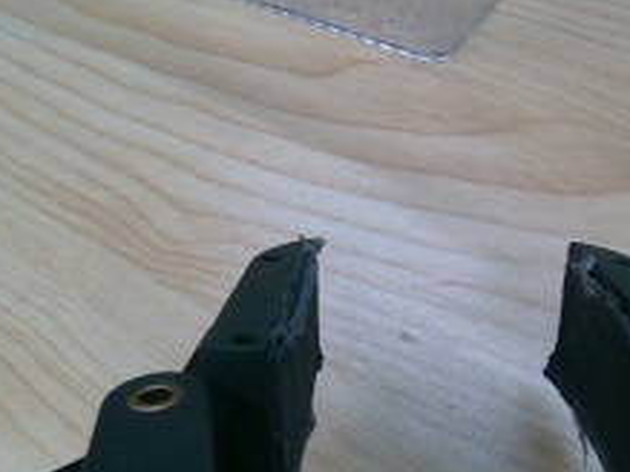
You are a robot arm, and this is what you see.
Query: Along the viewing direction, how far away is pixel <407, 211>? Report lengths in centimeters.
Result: 14.5 cm or so.
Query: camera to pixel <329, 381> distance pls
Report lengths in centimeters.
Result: Around 12.4 cm.
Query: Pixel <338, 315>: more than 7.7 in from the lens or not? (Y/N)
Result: N
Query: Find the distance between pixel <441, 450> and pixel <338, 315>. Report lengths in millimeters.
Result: Best guess: 36 mm.
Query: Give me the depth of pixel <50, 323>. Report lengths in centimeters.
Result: Maybe 14.4 cm.
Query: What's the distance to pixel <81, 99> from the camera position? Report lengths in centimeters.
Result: Its depth is about 18.9 cm.
